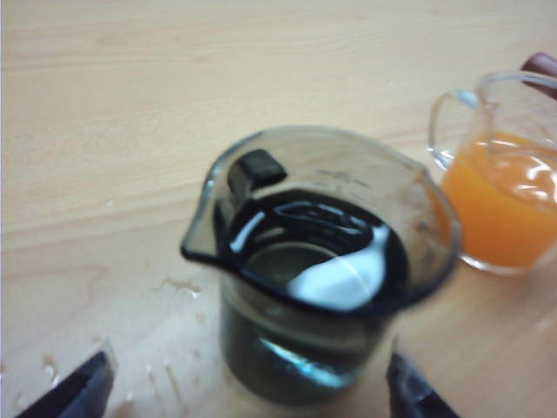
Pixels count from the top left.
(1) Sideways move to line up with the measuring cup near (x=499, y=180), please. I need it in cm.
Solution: 8.4 centimetres right.
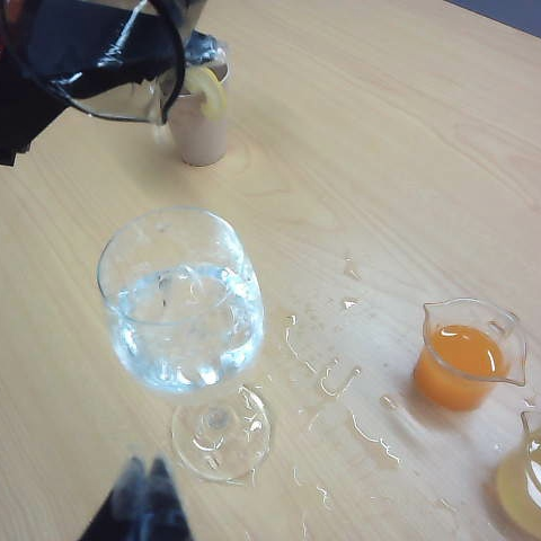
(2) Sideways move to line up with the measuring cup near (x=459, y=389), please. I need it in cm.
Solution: 17.6 centimetres right.
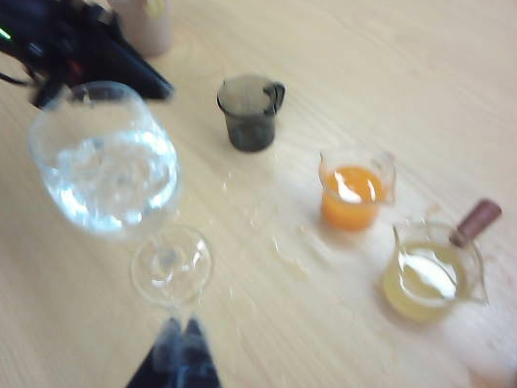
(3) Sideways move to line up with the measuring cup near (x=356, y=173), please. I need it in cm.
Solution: 11.6 centimetres right.
